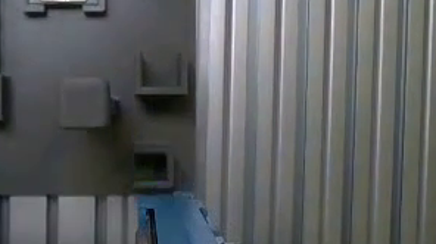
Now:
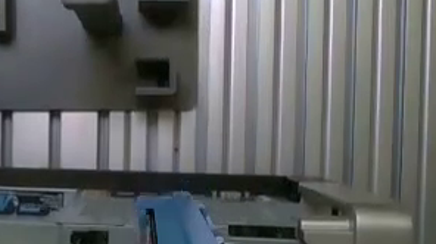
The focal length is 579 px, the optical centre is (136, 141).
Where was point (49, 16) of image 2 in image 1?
[46, 104]
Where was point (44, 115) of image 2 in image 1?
[42, 199]
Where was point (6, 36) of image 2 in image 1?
[3, 123]
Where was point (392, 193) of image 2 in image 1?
out of view
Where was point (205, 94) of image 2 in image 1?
[203, 180]
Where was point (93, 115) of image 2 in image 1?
[90, 199]
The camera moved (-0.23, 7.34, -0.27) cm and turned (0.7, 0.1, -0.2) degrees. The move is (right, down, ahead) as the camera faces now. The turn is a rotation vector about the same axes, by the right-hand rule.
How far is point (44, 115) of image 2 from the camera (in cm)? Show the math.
Same point in image 1: (42, 199)
Lens distortion: small
Without the rotation = (42, 199) rotated by (-0.7, -0.1, 0.2) degrees = (41, 206)
Shift in y = 206 - 115 = 91 px
Pixels from centre = 206 - 141 = 65 px
Depth = (focal length * move down - pixels from centre * move ahead) / shift = (579 * 7.34 - 65 * (-0.27)) / 91 = (4249.86 - (-17.55)) / 91 = 4267.41 / 91 = 46.9 cm
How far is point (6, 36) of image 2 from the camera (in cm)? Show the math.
Same point in image 1: (3, 123)
Lens distortion: small
Without the rotation = (3, 123) rotated by (-0.7, -0.1, 0.2) degrees = (2, 130)
Shift in y = 130 - 36 = 94 px
Pixels from centre = 130 - 141 = -11 px
Depth = (focal length * move down - pixels from centre * move ahead) / shift = (579 * 7.34 - (-11) * (-0.27)) / 94 = (4249.86 - 2.97) / 94 = 4246.89 / 94 = 45.2 cm
